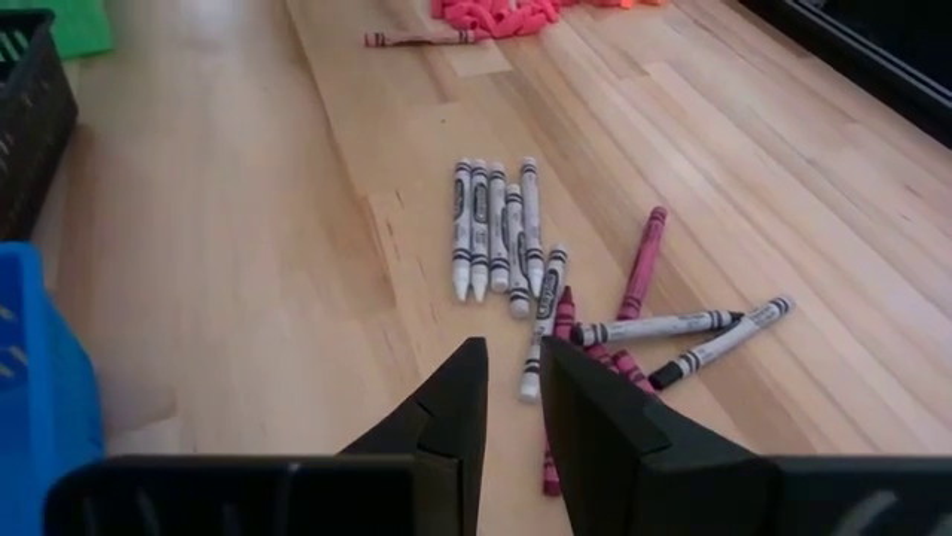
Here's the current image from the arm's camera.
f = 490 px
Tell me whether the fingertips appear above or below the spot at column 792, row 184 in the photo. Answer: below
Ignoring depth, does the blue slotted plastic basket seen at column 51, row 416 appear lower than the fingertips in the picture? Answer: yes
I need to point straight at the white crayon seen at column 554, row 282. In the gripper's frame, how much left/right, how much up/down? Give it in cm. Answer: 2.7 cm to the right, 2.8 cm down
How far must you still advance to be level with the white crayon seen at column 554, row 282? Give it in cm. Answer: 11.2 cm
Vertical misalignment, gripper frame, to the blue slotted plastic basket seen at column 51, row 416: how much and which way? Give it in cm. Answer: 2.3 cm down
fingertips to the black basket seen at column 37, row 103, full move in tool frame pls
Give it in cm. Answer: 21.7 cm to the left, 5.0 cm up, 14.4 cm forward
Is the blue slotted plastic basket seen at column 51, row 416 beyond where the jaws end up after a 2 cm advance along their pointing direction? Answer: no
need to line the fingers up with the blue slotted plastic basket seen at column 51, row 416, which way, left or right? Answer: left
